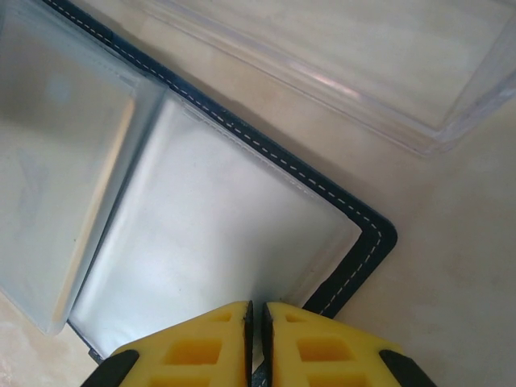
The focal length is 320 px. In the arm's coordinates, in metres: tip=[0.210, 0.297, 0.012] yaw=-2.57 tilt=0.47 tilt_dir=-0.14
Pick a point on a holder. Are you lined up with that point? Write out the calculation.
Holder: pixel (210, 234)
Going straight down, the gripper lands at: (262, 314)
Gap right in the picture ≈ -0.016 m
Gap up in the picture ≈ 0.023 m
Picture right, in the arm's axes = (cos(yaw), sin(yaw)) = (cos(-2.57), sin(-2.57)) = (-0.841, -0.541)
Picture up, in the arm's axes = (-sin(yaw), cos(yaw)) = (0.541, -0.841)
Move = gap right × picture right + gap up × picture up = -0.016 × (-0.841, -0.541) + 0.023 × (0.541, -0.841) = (0.026, -0.011) m
Goal = tip + move = (0.210, 0.297) + (0.026, -0.011) = (0.236, 0.286) m
Distance to move = √(0.026² + (-0.011)²) = 0.028 m
Lined up (within 0.02 m)? 0.028 ≥ 0.02, so no
